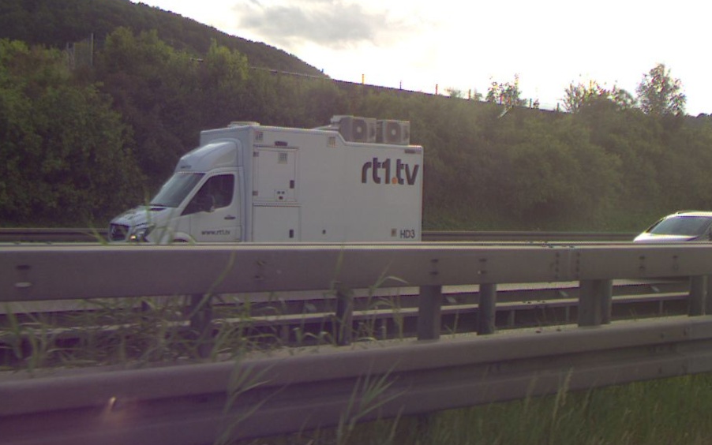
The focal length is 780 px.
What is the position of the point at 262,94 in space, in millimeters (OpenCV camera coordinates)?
(-3523, -4566, 28525)

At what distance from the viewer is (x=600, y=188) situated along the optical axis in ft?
128

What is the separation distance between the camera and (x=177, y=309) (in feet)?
10.8

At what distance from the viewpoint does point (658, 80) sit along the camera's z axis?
54092 mm

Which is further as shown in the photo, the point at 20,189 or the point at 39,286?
the point at 20,189

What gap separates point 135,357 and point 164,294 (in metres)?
0.37

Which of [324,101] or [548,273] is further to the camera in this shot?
[324,101]

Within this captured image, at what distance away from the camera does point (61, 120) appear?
23.0 meters

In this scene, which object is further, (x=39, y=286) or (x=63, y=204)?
(x=63, y=204)

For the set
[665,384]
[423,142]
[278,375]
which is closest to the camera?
[278,375]

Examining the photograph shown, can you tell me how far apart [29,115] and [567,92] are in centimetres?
3612

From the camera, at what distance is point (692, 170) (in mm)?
48698

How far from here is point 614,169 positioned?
4069 cm

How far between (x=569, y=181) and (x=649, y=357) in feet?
112

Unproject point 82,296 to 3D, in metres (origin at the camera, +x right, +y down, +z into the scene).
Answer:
(-1.06, 0.28, 2.90)

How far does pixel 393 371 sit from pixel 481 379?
56cm

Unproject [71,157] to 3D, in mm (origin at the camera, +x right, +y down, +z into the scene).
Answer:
(-8789, -1927, 23095)

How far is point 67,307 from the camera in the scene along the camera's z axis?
3286mm

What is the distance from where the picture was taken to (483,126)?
4062 cm

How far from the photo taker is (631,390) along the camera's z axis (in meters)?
5.01

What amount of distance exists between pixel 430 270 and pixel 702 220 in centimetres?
4686

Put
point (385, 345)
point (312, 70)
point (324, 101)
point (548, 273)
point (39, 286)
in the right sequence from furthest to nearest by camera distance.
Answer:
point (312, 70) > point (324, 101) > point (548, 273) > point (385, 345) > point (39, 286)

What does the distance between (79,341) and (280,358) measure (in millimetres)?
1011
